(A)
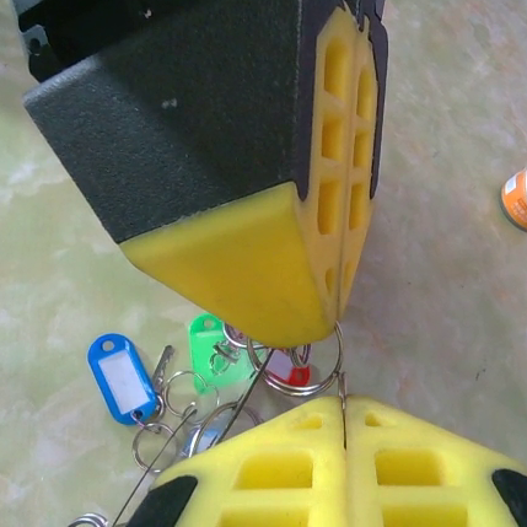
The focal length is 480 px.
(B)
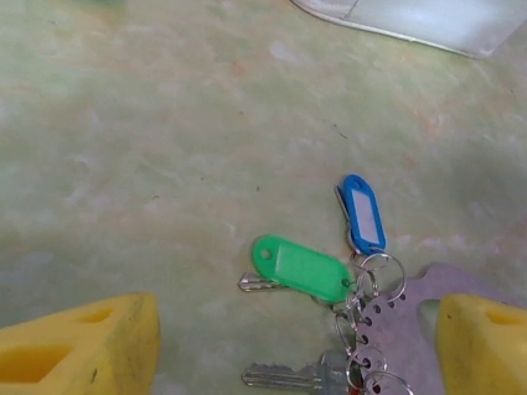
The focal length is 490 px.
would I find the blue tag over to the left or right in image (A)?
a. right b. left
b
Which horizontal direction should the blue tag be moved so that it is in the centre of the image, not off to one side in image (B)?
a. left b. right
a
